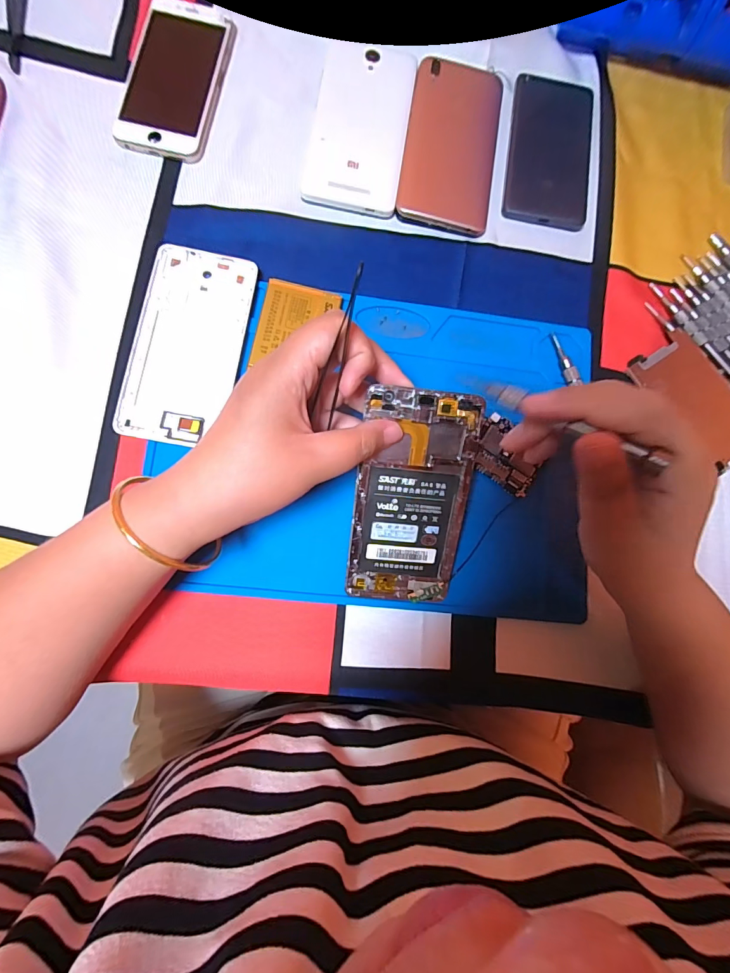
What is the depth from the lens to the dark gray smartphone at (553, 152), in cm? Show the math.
Edges: (558, 80), (542, 226)
Actual size across the view ≈ 12.3 cm
Apparent size = sqrt((558 - 542)^2 + (226 - 80)^2) = 147 px
Focal length ≈ 410 px
Depth = focal length * actual size / apparent size = 410 * 12.3 / 147 = 34.3 cm
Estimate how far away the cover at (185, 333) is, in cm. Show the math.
Edges: (214, 253), (166, 443)
Actual size across the view ≈ 14.0 cm
Apparent size = sqrt((214 - 166)^2 + (443 - 253)^2) = 196 px
Depth = focal length * actual size / apparent size = 410 * 14.0 / 196 = 29.3 cm
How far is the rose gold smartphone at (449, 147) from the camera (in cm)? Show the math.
Edges: (461, 63), (437, 227)
Actual size across the view ≈ 13.7 cm
Apparent size = sqrt((461 - 437)^2 + (227 - 63)^2) = 166 px
Depth = focal length * actual size / apparent size = 410 * 13.7 / 166 = 33.8 cm
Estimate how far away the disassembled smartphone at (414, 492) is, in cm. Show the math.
Edges: (415, 388), (397, 600)
Actual size across the view ≈ 13.4 cm
Apparent size = sqrt((415 - 397)^2 + (600 - 388)^2) = 213 px
Depth = focal length * actual size / apparent size = 410 * 13.4 / 213 = 25.8 cm
